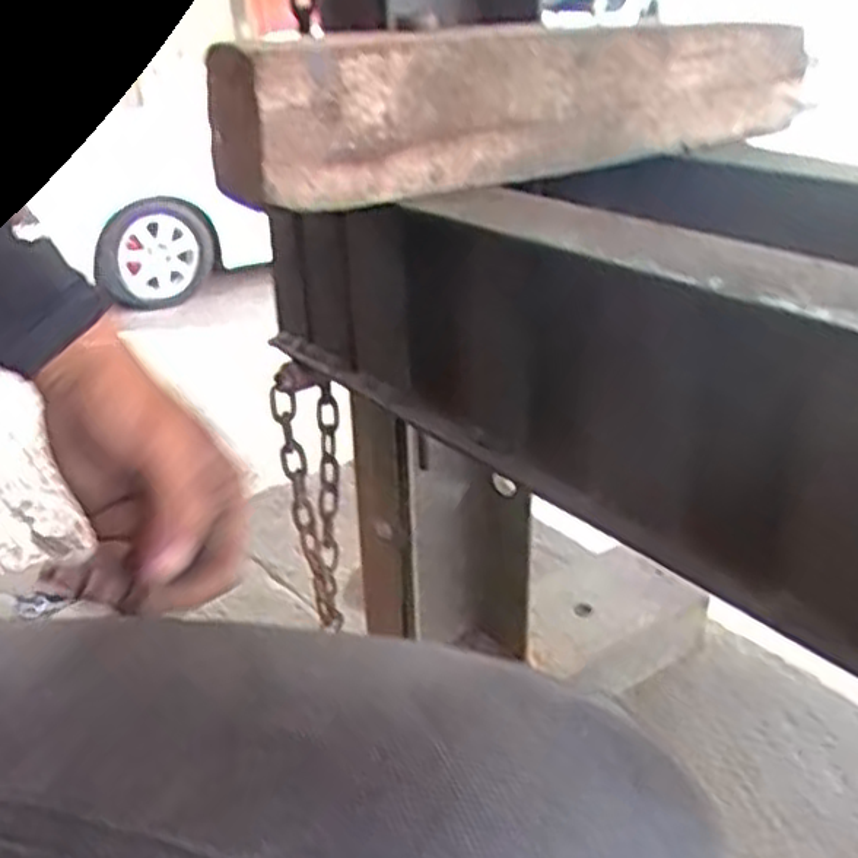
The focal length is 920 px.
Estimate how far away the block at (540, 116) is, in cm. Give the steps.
Edge pixels: (208, 124), (798, 94)
Real span: about 32.9 cm
Apparent span = sqrt((798 - 208)^2 + (124 - 94)^2) = 591 px
Distance from the camera = focal length * real span / apparent span = 920 * 32.9 / 591 = 51.2 cm
